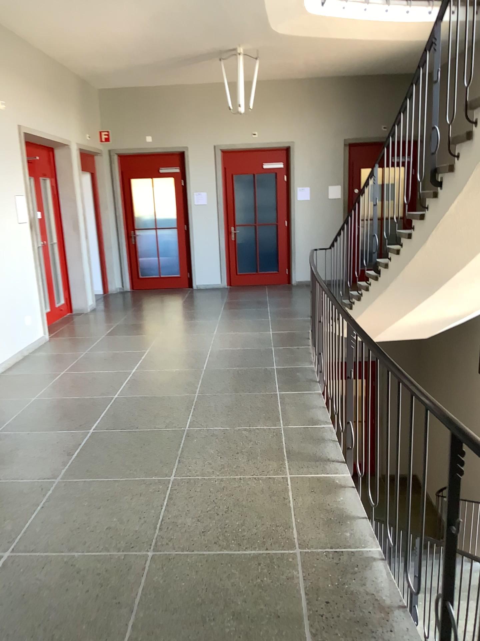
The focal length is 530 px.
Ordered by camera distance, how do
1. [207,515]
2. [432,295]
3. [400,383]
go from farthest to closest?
[432,295] → [207,515] → [400,383]

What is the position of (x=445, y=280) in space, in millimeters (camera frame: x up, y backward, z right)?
(277, -4469, 1733)

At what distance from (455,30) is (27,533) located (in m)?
3.66

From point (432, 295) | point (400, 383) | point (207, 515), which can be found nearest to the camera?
point (400, 383)

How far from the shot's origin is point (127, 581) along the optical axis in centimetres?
231

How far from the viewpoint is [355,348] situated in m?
2.97

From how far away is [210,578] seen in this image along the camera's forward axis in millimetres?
2311

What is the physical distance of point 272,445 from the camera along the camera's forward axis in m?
3.53

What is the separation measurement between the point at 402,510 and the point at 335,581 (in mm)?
459

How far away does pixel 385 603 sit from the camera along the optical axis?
2.12m

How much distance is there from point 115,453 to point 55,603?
1310 mm

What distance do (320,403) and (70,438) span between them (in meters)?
1.89

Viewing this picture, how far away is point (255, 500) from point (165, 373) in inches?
89.5

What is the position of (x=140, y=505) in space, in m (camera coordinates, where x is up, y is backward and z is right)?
(-1.04, -2.87, -0.53)

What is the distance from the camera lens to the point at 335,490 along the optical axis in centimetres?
297

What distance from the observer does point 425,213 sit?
3.84m

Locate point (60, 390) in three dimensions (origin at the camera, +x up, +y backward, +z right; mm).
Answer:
(-668, -4609, -1552)

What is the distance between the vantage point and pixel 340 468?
10.5 feet

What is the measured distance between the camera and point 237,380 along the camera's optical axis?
4.73 metres

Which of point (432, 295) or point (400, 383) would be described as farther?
point (432, 295)

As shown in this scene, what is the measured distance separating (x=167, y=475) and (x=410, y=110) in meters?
3.23

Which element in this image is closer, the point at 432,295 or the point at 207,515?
the point at 207,515
